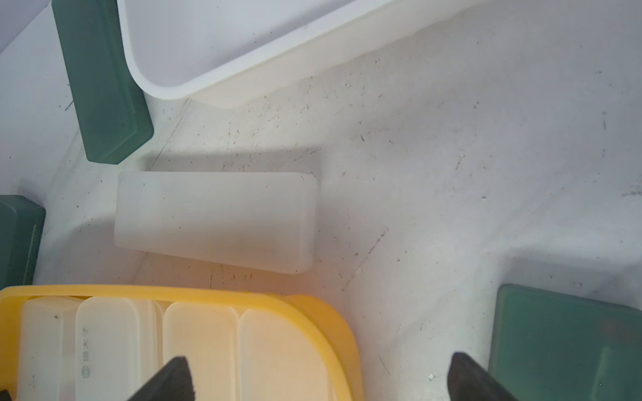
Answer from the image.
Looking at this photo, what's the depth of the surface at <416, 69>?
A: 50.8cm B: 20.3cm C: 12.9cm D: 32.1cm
B

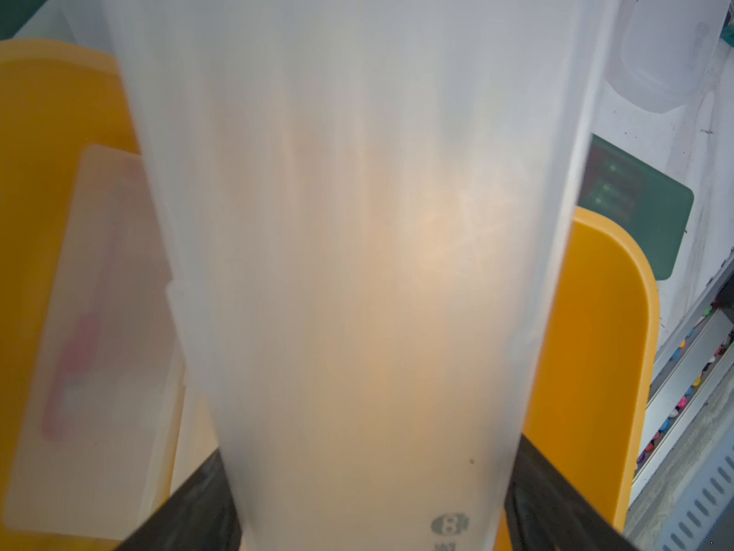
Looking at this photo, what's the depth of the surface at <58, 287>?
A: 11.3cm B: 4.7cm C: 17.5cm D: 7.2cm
C

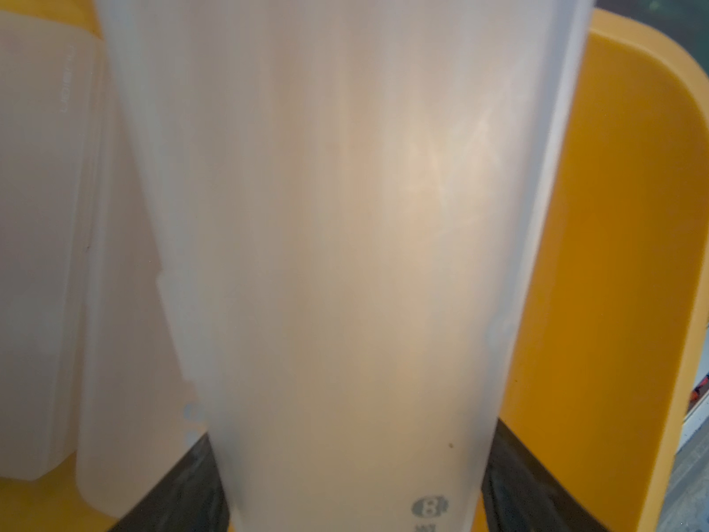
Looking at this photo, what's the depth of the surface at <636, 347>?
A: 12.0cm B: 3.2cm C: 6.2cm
A

